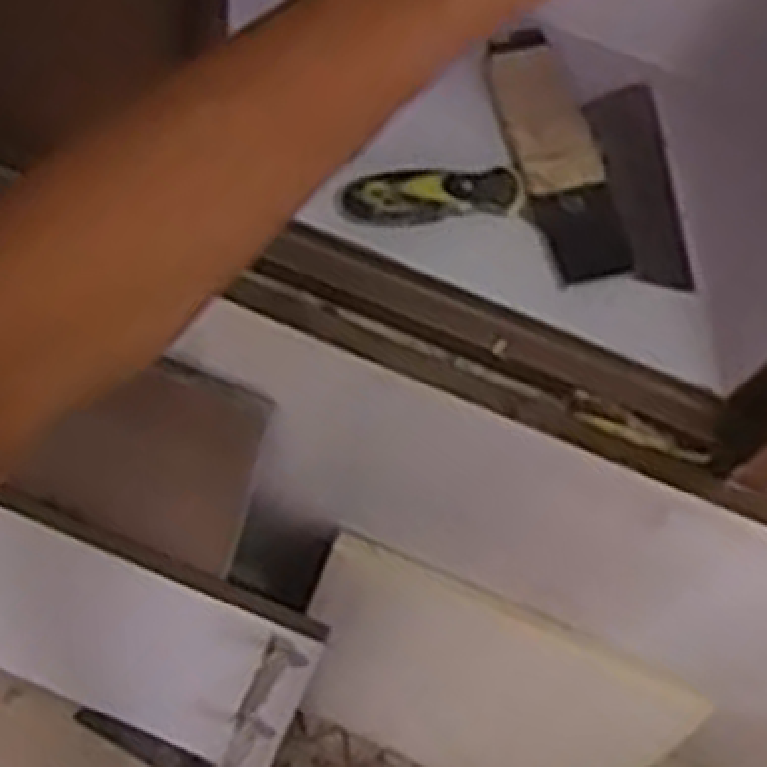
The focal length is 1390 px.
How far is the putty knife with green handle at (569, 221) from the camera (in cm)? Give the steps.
Endpoints: (341, 213), (663, 137)
Real size ≈ 20.1 cm
Apparent size = √((663 − 341)² + (213 − 137)²) = 331 px
Depth = focal length × real size / apparent size = 1390 × 20.1 / 331 = 84.4 cm
